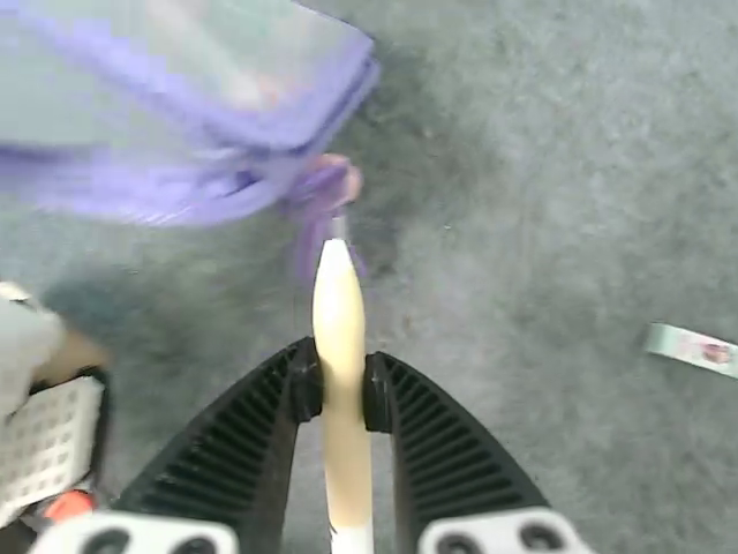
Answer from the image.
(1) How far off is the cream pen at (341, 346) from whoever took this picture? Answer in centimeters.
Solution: 11.7 cm
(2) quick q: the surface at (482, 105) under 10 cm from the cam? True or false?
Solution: false
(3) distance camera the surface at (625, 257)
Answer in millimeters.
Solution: 291 mm
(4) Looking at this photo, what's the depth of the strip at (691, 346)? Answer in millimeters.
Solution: 290 mm
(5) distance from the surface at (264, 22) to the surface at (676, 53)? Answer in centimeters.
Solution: 23.1 cm
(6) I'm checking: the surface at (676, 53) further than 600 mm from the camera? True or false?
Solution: false
